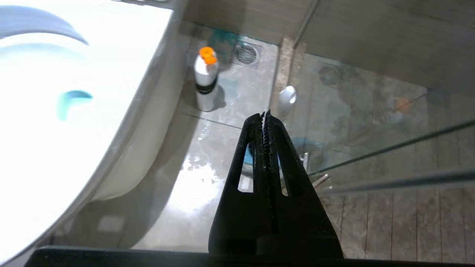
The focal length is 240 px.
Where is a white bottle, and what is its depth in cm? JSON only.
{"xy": [206, 64], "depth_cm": 57.2}
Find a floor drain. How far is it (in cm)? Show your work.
Location: (246, 50)
Edge pixels: (234, 51), (259, 57)
Size in the image = √((259 - 234)² + (57 - 51)²) = 26 px
Physical size ≈ 9.6 cm
Depth = focal length × physical size / size in the image = 240 × 9.6 / 26 = 88.6 cm
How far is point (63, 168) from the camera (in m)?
0.321
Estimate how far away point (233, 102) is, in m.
0.826
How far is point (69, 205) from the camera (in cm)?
30.9
